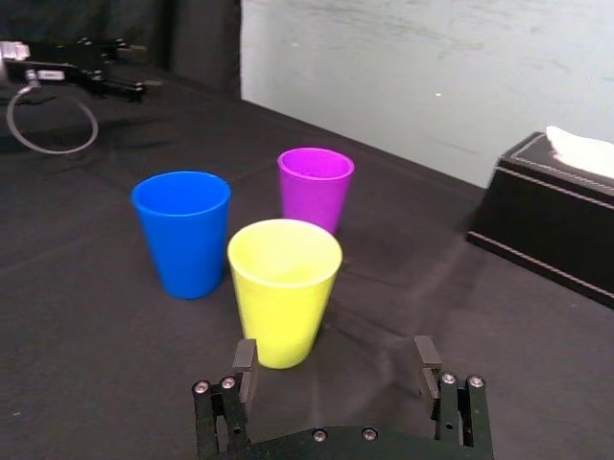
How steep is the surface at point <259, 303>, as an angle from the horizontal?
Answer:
82 degrees.
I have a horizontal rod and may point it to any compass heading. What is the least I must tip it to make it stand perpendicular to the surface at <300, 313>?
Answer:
8 degrees.
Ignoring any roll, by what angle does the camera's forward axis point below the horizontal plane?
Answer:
34 degrees.
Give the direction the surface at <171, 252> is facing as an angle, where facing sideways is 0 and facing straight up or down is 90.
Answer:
9 degrees.
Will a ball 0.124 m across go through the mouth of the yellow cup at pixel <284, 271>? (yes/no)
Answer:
No.
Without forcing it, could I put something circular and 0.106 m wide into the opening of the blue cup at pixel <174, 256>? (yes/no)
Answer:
No.
